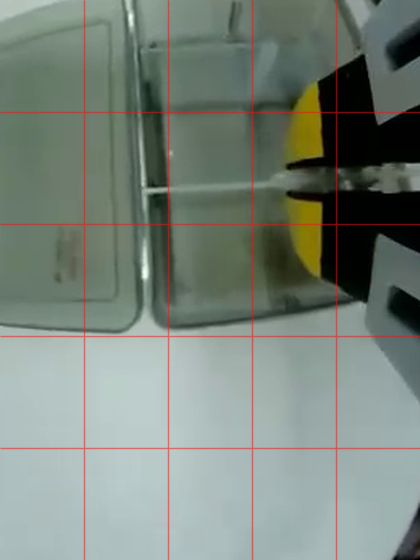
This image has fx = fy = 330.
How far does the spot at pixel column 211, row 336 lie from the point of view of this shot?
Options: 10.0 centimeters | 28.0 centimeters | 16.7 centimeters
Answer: 16.7 centimeters
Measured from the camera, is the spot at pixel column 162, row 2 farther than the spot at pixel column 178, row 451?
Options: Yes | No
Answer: No
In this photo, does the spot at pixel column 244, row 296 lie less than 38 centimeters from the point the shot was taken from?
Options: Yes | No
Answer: Yes
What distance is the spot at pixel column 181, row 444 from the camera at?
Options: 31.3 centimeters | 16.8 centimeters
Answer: 16.8 centimeters
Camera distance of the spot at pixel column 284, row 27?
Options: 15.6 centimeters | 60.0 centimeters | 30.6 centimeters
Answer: 15.6 centimeters
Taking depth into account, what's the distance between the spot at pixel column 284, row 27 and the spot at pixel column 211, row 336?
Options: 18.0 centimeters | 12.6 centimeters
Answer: 18.0 centimeters
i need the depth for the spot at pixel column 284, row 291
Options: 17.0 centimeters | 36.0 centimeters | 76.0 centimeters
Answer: 17.0 centimeters
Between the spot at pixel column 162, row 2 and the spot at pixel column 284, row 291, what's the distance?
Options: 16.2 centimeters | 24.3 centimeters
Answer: 16.2 centimeters
